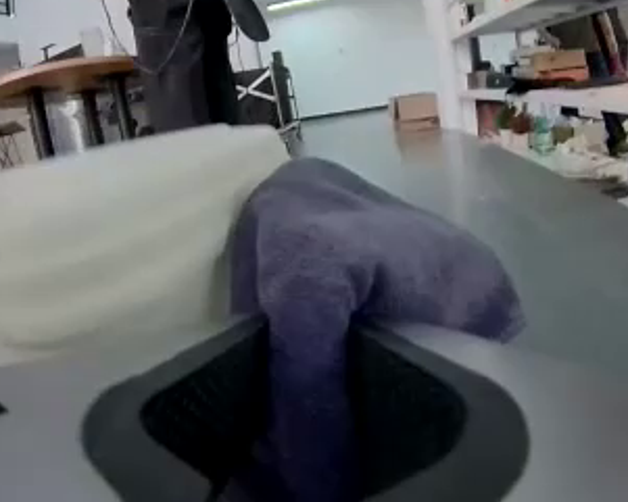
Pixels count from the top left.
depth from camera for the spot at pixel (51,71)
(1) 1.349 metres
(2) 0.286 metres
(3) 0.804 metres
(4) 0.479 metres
(3)
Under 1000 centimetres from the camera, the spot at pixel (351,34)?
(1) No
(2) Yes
(2)
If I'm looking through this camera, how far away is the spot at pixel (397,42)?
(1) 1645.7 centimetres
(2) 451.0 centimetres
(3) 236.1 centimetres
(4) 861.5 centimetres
(2)
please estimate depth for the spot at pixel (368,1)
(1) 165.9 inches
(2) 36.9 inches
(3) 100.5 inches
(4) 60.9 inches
(1)
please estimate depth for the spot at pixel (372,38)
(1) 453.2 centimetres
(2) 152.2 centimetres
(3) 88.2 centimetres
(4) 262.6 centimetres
(1)
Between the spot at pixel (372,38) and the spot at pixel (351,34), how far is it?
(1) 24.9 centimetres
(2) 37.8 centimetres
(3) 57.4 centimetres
(2)
